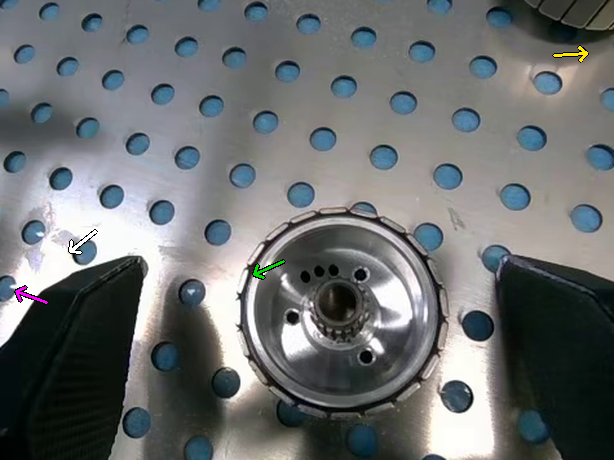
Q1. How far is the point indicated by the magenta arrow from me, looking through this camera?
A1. 4.6 inches

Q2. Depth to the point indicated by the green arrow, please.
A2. 4.0 inches

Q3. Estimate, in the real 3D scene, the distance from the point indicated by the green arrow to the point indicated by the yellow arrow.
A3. 4.0 inches

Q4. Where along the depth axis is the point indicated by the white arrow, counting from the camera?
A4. 4.7 inches

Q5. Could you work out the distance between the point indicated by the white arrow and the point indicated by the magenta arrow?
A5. 0.6 inches

